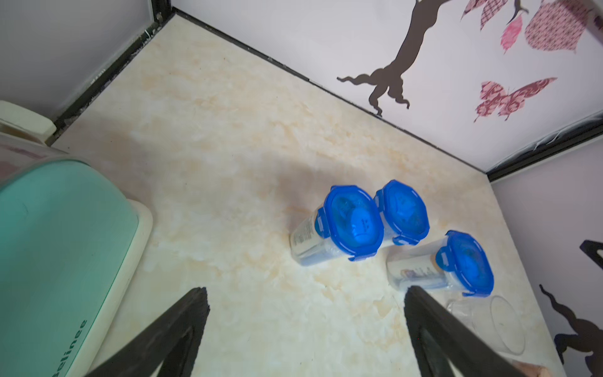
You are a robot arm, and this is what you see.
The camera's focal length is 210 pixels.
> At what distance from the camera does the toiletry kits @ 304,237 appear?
Its depth is about 29.9 centimetres.
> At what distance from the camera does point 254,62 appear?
Its depth is about 50.9 centimetres.
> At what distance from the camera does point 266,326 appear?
Its depth is about 29.4 centimetres.
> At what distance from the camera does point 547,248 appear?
Its depth is about 66.3 centimetres.
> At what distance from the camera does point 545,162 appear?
Its depth is about 72.4 centimetres.
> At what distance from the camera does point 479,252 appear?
Its depth is about 32.7 centimetres.
